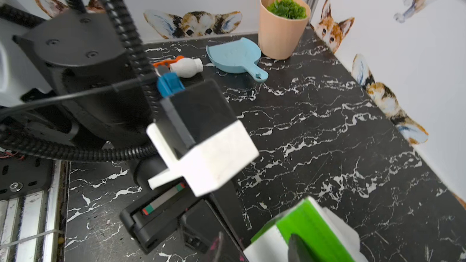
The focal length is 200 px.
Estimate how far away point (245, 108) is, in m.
0.458
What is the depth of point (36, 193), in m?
0.307
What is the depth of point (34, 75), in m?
0.146
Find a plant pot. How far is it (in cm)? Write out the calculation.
Location: (280, 31)
Edges: (259, 25), (305, 26)
Apparent size = √((305 − 259)² + (26 − 25)²) = 46 px
Actual size ≈ 12.0 cm
Distance from the camera = focal length × actual size ÷ apparent size = 200 × 12.0 ÷ 46 = 52.2 cm
